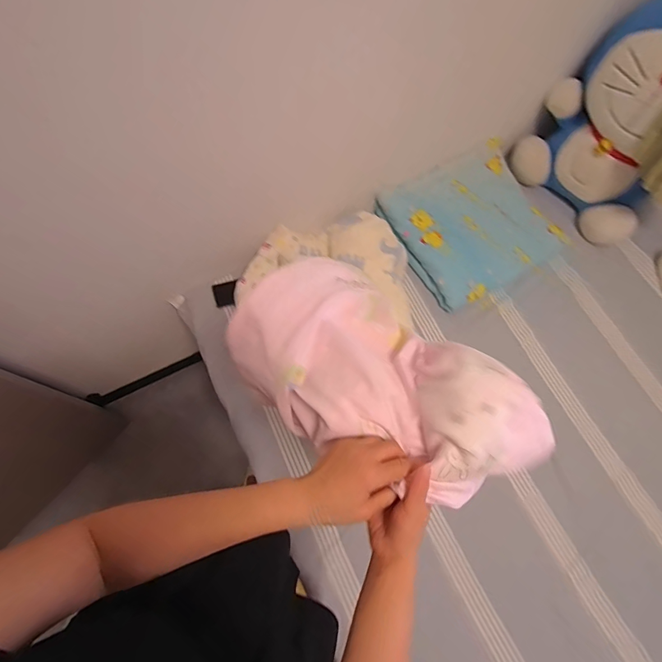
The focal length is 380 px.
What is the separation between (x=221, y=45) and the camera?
72.9 centimetres

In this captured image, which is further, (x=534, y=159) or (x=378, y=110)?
(x=534, y=159)

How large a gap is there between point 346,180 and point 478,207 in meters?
0.398

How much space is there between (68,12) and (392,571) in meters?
0.734

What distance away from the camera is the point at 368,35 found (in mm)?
935

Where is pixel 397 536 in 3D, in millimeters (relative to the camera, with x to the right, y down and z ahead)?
(68, 209, 385)

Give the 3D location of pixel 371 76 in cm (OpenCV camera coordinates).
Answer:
(10.7, -66.9, 99.3)

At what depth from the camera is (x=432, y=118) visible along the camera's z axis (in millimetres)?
1097

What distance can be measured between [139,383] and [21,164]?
2.982 ft

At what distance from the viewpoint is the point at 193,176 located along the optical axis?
0.876 meters

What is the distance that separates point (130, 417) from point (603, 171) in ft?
5.504

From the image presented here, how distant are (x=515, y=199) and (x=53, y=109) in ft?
3.670

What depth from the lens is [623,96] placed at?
2.988ft

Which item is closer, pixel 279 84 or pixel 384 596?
pixel 384 596

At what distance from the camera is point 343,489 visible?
1.245 feet

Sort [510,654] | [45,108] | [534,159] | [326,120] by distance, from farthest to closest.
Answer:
[534,159] > [326,120] > [510,654] > [45,108]

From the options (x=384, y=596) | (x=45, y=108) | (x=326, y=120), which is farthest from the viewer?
(x=326, y=120)

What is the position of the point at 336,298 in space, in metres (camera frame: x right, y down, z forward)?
(0.009, -0.047, 0.553)

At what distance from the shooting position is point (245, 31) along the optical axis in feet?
2.463

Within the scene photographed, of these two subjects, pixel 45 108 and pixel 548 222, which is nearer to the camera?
pixel 45 108

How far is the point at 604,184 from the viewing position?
1054 millimetres

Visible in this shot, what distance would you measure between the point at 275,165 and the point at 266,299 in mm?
630

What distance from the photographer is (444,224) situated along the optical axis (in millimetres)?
1065
